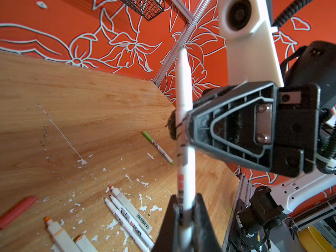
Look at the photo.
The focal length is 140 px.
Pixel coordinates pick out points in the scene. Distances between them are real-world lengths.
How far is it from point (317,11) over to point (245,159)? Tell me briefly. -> approx 0.787 m
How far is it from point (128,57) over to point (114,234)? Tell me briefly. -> approx 0.655 m
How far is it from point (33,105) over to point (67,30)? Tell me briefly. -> approx 0.281 m
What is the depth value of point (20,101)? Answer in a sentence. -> It's 0.345 m away.
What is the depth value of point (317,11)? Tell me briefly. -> 0.474 m or so.
